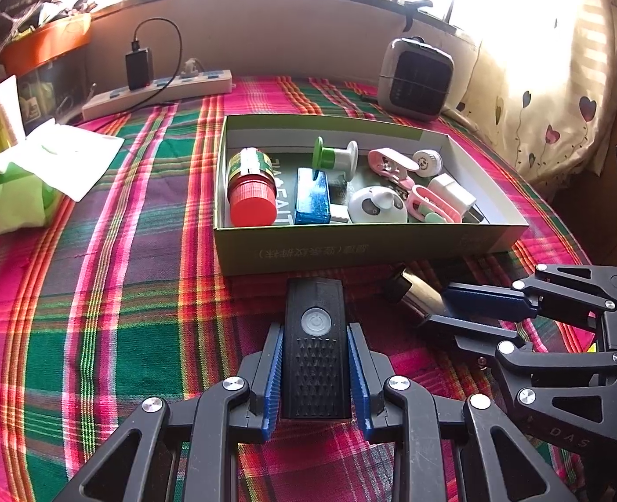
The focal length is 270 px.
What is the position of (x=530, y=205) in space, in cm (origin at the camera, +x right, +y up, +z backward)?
(30.8, 6.7, -28.0)

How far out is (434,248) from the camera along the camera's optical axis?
165 mm

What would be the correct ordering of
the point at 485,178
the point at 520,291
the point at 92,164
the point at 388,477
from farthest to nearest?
the point at 485,178 → the point at 92,164 → the point at 520,291 → the point at 388,477

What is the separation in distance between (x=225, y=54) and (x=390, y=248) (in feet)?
1.757

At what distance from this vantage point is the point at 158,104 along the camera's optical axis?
0.312m

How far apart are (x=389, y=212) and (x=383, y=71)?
319 mm

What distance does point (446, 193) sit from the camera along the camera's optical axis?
20.5cm

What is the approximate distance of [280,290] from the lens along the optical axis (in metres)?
0.145

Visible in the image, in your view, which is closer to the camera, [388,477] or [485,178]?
[388,477]

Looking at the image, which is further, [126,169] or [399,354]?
[126,169]

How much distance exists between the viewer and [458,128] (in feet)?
1.421

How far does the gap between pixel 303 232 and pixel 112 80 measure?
627mm

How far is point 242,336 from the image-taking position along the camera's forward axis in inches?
4.91

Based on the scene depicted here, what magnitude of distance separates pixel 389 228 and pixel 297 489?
135 millimetres

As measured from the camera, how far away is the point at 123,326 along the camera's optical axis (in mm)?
115

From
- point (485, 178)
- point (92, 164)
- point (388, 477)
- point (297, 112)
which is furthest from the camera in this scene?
point (297, 112)

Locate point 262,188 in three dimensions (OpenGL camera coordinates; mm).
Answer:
(-26, 36, -152)

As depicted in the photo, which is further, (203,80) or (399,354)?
(203,80)

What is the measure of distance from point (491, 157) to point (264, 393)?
1.573ft

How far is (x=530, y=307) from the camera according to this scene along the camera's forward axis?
10.7cm

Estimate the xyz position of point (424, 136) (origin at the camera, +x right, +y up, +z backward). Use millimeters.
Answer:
(127, 128, -260)

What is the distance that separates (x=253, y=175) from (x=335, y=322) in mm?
98

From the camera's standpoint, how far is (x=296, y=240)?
0.133 m
